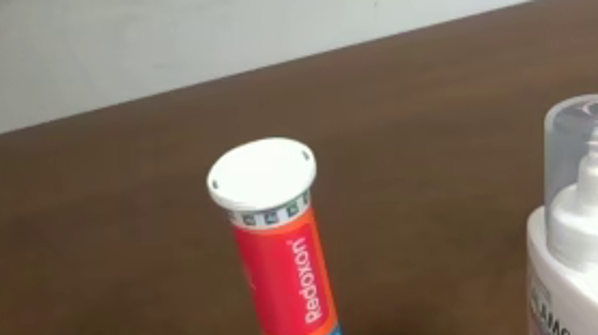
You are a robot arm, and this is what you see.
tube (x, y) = (293, 310)
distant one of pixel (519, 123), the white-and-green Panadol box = not found
